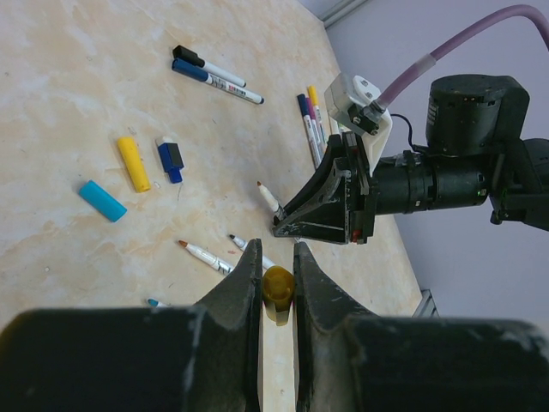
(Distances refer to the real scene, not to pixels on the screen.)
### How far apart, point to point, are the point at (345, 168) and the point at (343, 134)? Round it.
Approximately 0.05 m

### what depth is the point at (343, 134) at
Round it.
Approximately 0.32 m

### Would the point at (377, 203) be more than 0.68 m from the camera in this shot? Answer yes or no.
No

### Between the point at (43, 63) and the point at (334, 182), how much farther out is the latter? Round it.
Approximately 0.08 m

